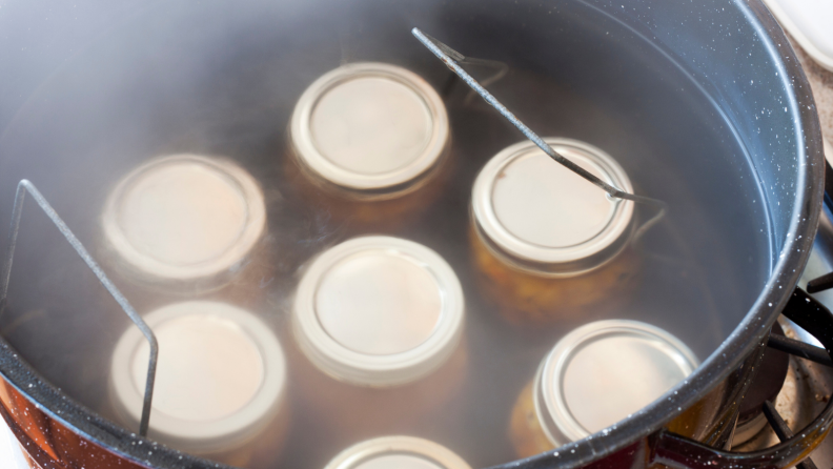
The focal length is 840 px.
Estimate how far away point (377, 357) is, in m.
0.346
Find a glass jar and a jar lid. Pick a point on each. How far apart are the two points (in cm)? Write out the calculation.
Glass jar: pixel (379, 334), depth ~ 35.5 cm
Jar lid: pixel (201, 374), depth ~ 33.7 cm
Difference in the image plane ~ 7.2 cm
Depth difference = 35.5 - 33.7 = 1.8 cm
Straight-line distance = sqrt(difference in the image plane**2 + depth difference**2) = sqrt(7.2**2 + 1.8**2) = 7.4 cm
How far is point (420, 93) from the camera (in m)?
0.430
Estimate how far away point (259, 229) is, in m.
0.389
